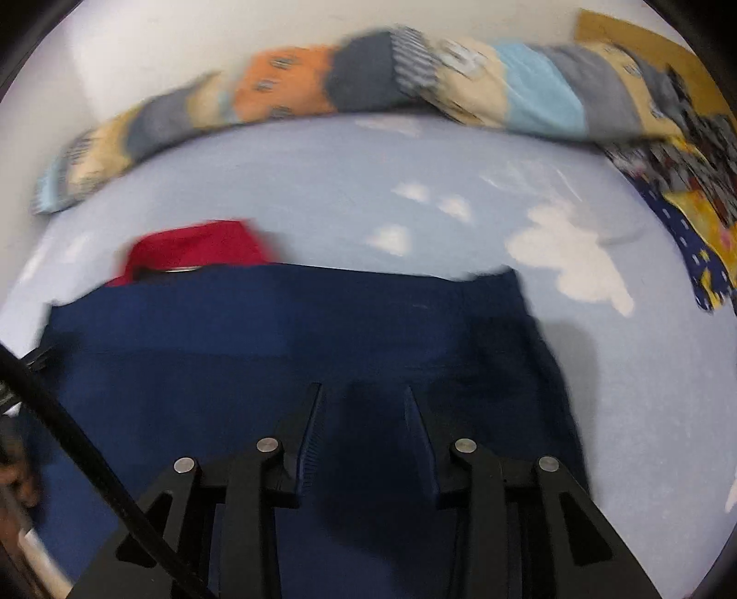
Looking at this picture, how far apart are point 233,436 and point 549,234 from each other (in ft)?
0.919

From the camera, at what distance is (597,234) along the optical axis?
0.206 m

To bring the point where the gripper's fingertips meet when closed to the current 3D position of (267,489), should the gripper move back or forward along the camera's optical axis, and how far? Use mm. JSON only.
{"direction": "back", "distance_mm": 68}

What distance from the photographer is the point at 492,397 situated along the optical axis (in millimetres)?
126

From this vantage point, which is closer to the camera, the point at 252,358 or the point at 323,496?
the point at 323,496

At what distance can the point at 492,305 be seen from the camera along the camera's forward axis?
151 millimetres

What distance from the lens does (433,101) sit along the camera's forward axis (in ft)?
1.083

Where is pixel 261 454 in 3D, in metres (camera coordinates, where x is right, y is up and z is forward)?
(-0.029, -0.038, 0.070)

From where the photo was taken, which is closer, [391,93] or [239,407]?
[239,407]

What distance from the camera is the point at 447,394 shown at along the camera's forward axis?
131mm

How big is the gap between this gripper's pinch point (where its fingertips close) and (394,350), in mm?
28

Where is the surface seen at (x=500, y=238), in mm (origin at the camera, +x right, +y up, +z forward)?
(111, 65, 208)

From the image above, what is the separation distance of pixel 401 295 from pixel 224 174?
317mm

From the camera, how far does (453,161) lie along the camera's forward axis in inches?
10.93

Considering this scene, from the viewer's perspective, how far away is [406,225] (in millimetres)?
225

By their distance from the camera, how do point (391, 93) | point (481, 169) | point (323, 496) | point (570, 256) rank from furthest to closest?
point (391, 93), point (481, 169), point (570, 256), point (323, 496)

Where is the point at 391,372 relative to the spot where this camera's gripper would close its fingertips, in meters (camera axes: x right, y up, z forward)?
(0.012, 0.010, 0.008)

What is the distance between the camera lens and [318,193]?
0.859 ft

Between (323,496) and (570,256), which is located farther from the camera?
(570,256)

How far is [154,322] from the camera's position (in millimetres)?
155

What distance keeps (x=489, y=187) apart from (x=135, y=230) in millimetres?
442

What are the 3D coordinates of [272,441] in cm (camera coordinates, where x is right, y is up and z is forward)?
(-2.7, -3.6, 7.5)

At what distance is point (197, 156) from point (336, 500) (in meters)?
0.526

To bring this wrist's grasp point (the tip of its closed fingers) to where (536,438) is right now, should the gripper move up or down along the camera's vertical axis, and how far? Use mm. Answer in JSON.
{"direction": "down", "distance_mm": 23}

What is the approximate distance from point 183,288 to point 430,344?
0.161 meters

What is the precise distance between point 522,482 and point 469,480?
0.016 metres

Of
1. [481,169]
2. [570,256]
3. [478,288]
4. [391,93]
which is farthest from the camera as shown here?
[391,93]
